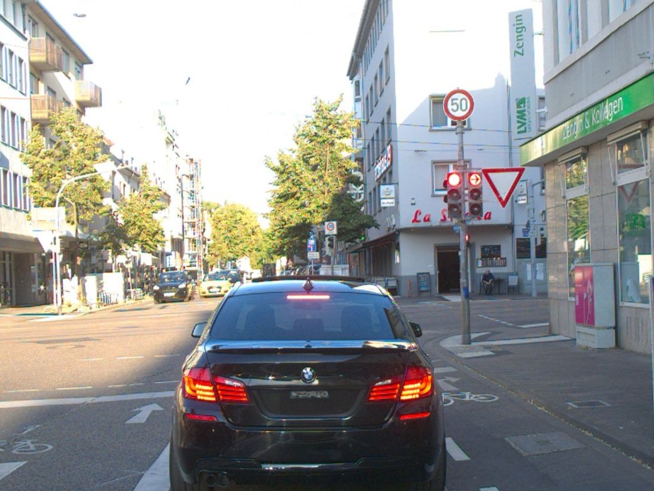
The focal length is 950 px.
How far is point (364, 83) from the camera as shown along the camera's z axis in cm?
6639

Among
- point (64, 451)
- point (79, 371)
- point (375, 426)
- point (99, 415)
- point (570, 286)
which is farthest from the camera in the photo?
point (570, 286)

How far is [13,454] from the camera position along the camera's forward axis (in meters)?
8.08

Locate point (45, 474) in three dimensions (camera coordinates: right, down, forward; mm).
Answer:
(-2195, 1699, 7362)

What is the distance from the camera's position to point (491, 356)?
1535 cm

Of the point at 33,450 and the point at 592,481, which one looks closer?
the point at 592,481

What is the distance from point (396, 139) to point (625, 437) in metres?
40.6

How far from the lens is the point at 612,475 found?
22.1 feet

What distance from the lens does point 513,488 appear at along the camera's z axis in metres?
6.67

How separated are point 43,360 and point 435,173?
3249 centimetres

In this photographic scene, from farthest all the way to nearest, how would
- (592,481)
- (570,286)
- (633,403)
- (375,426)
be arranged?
(570,286), (633,403), (592,481), (375,426)

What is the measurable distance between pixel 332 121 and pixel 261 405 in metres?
45.0

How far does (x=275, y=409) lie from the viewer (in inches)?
226

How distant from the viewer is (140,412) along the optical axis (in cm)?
1067

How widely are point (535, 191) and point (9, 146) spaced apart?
1065 inches

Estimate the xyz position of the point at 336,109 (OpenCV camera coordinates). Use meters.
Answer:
(0.49, -6.92, 50.73)

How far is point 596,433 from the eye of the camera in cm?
830

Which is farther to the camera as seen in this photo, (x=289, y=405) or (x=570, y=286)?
(x=570, y=286)

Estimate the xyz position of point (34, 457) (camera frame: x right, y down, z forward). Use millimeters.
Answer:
(-2491, 1718, 8060)

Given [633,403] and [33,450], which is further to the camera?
[633,403]

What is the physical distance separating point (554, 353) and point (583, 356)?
88 cm

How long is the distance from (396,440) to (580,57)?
1293 centimetres

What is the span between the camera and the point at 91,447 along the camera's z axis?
8.51 metres
